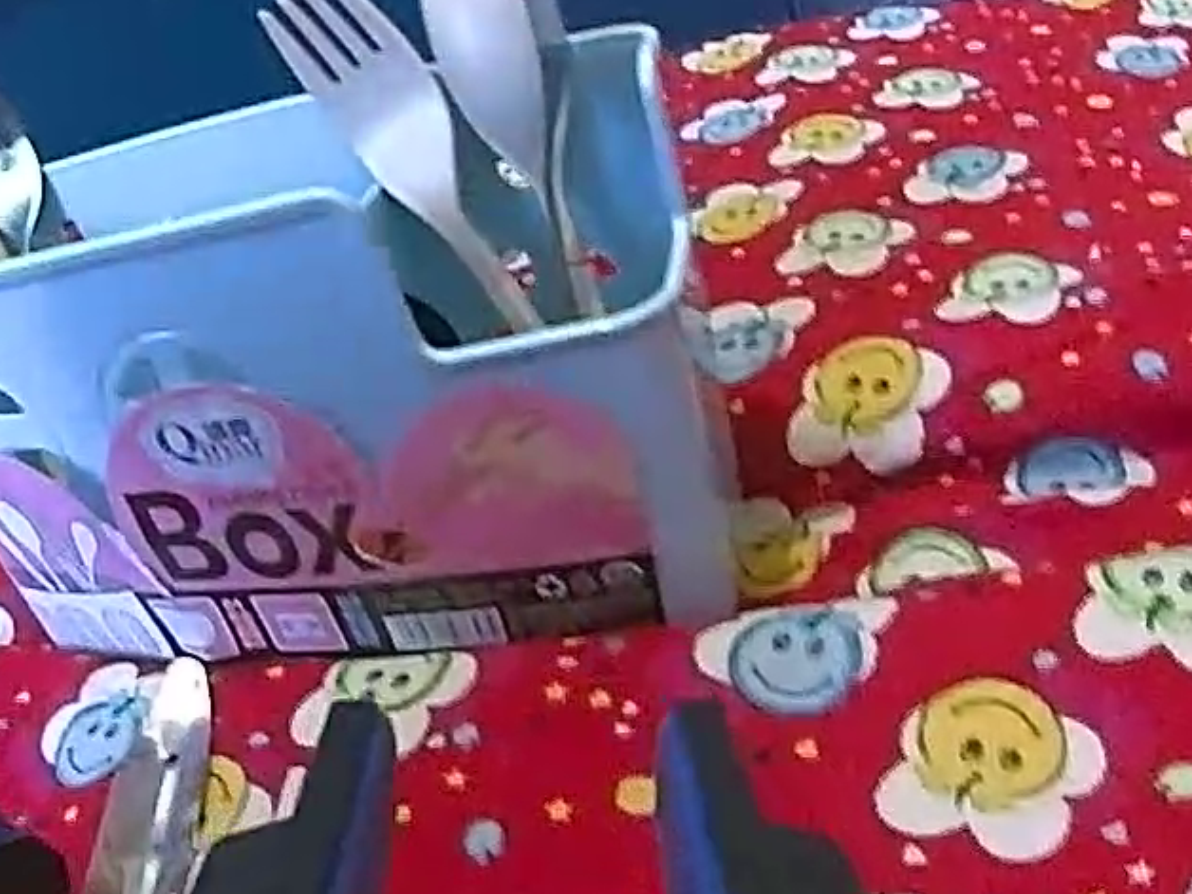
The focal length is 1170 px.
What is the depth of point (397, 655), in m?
0.260
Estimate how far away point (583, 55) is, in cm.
23.0
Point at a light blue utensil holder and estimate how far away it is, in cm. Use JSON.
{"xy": [204, 429], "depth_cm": 22.7}
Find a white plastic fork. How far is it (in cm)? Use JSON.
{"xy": [340, 44], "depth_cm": 24.0}
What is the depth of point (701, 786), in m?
0.106
